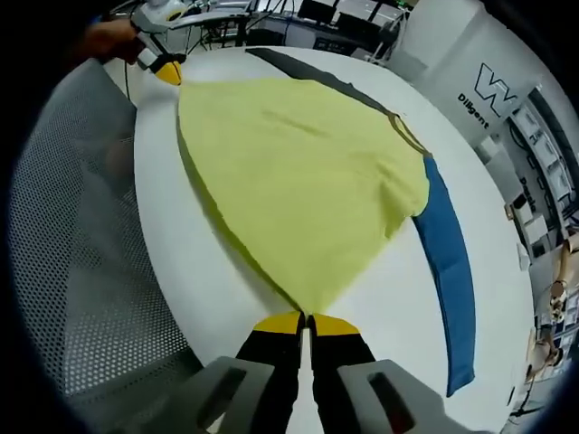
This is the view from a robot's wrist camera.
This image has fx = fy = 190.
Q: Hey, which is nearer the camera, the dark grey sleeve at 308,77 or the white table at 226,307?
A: white table
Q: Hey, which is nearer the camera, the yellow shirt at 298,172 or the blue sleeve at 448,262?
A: yellow shirt
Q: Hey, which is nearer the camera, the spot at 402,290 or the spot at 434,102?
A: spot at 402,290
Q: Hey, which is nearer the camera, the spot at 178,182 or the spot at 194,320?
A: spot at 194,320
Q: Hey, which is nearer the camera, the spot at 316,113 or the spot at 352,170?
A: spot at 352,170
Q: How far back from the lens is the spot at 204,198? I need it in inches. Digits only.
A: 6.5
